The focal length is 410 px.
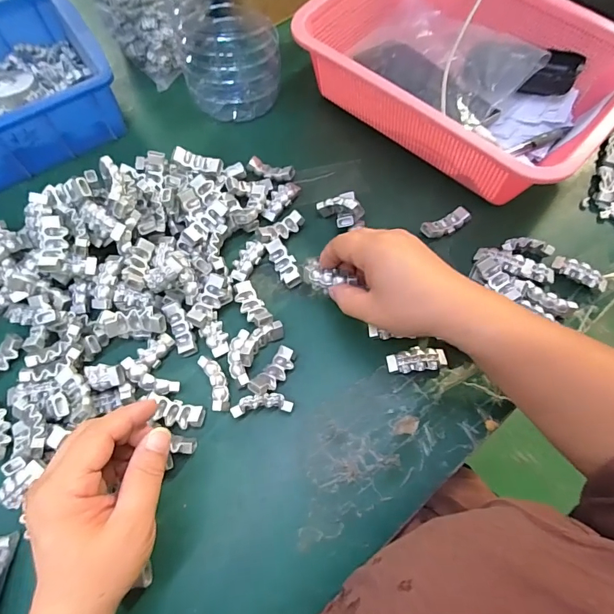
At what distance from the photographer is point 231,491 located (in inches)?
12.04

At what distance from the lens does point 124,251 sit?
35.9 cm

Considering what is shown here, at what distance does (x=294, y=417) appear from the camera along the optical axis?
0.328 metres

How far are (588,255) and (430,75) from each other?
23.9cm

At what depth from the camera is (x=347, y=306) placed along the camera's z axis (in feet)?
1.033

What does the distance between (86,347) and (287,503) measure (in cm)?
20.3

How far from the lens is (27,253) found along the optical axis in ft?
1.185

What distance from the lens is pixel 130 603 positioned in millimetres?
275

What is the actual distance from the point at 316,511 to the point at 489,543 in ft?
0.431

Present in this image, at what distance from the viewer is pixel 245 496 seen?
30.5 cm

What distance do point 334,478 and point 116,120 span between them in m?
0.411

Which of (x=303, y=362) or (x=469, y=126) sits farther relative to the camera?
(x=469, y=126)

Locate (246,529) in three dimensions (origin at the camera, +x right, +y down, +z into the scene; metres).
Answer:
(-0.045, 0.164, 0.297)

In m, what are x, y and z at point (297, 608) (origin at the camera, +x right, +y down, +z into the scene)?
(-0.006, 0.208, 0.278)

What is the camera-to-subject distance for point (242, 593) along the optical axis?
0.924 feet

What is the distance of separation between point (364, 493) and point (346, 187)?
290mm

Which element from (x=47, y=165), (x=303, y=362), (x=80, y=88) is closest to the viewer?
(x=303, y=362)

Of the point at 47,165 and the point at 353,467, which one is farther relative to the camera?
the point at 47,165

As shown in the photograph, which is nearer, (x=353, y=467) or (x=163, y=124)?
(x=353, y=467)

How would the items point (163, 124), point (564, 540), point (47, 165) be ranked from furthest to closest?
1. point (163, 124)
2. point (47, 165)
3. point (564, 540)

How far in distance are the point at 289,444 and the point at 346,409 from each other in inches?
2.10

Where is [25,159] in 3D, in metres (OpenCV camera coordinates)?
(-0.279, -0.145, 0.406)

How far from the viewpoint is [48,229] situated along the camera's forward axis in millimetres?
338
